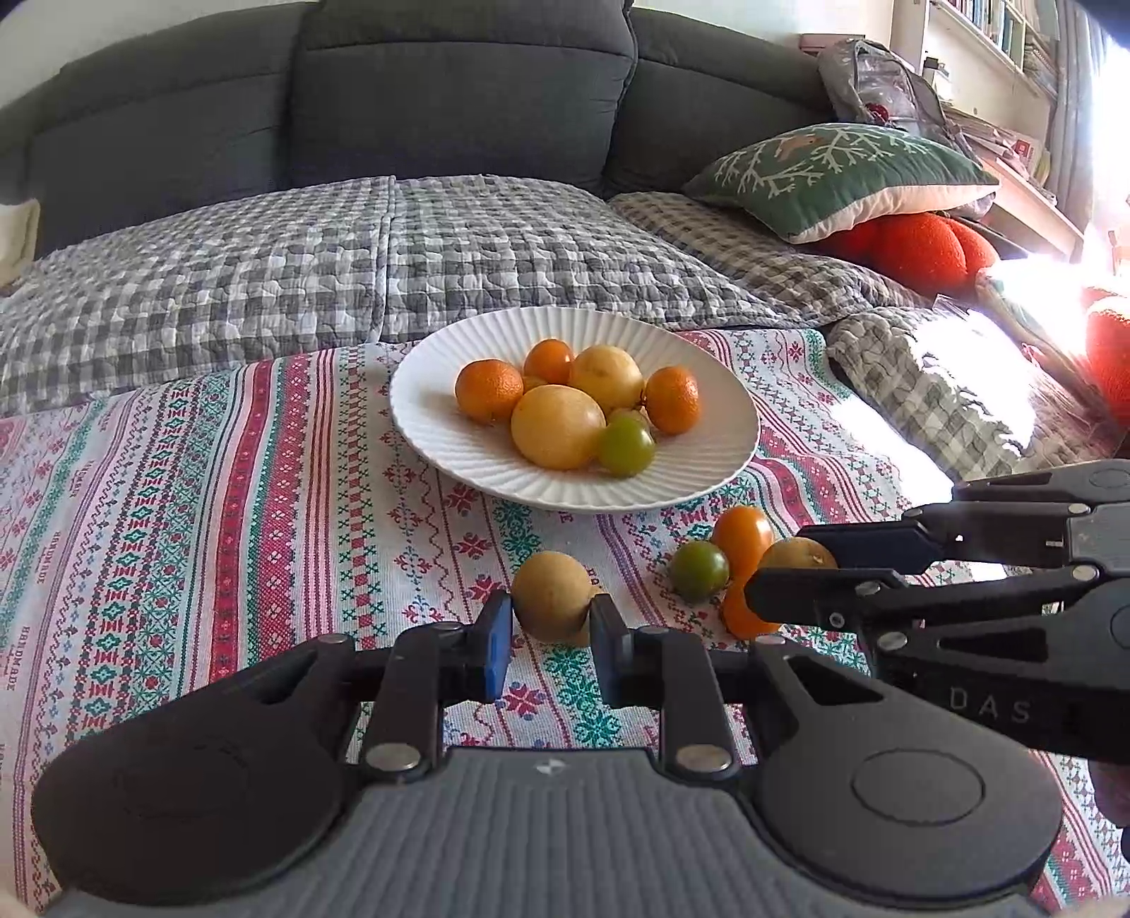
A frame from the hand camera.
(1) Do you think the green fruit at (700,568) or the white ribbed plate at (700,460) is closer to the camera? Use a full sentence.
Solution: Between the white ribbed plate at (700,460) and the green fruit at (700,568), the nearer to the camera turns out to be the green fruit.
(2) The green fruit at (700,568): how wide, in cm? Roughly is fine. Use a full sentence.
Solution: The real-world width of the green fruit at (700,568) is close to 3 cm.
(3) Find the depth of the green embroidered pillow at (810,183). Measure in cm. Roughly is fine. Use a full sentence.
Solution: The distance from the camera to the green embroidered pillow at (810,183) is 49 cm.
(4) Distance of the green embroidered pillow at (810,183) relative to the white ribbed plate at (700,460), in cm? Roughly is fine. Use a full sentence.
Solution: The vector from the white ribbed plate at (700,460) to the green embroidered pillow at (810,183) has a length of 47 cm.
